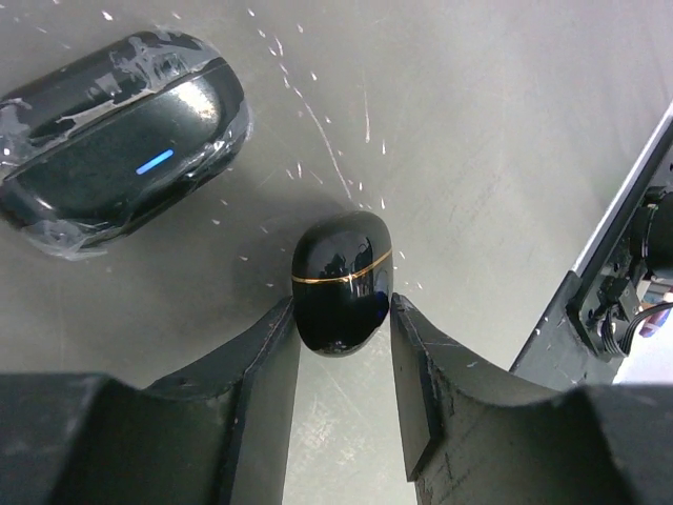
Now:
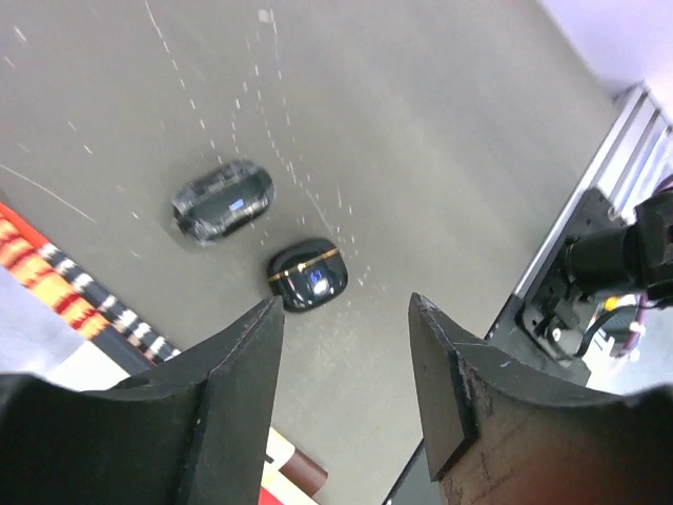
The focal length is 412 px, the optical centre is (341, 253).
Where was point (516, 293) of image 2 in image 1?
[574, 271]
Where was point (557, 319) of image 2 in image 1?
[617, 307]
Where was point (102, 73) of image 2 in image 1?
out of view
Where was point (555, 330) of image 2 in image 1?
[612, 322]
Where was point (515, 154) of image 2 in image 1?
[617, 56]
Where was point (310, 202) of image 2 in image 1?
[315, 133]
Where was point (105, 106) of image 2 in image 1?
out of view
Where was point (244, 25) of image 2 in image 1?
out of view
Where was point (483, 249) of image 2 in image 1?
[551, 212]
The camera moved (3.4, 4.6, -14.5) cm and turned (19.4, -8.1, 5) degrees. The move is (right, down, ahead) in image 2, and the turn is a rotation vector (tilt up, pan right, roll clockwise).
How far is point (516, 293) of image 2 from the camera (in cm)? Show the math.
Same point in image 1: (574, 271)
Lens distortion: small
With the camera's turn undone = (574, 271) rotated by (-19.4, 8.1, -5) degrees = (687, 401)
Shift in x = 687 − 516 = 171 px
Pixels from centre = 687 − 341 = 346 px
Depth = (focal length × move right − pixels from centre × move ahead) / shift = (412 × 3.4 − 346 × (-14.5)) / 171 = (1400.8 − (-5017)) / 171 = 6417.8 / 171 = 37.5 cm
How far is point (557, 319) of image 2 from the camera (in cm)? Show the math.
Same point in image 1: (617, 307)
Lens distortion: small
With the camera's turn undone = (617, 307) rotated by (-19.4, 8.1, -5) degrees = (761, 444)
Shift in x = 761 − 557 = 204 px
Pixels from centre = 761 − 341 = 420 px
Depth = (focal length × move right − pixels from centre × move ahead) / shift = (412 × 3.4 − 420 × (-14.5)) / 204 = (1400.8 − (-6090)) / 204 = 7490.8 / 204 = 36.7 cm
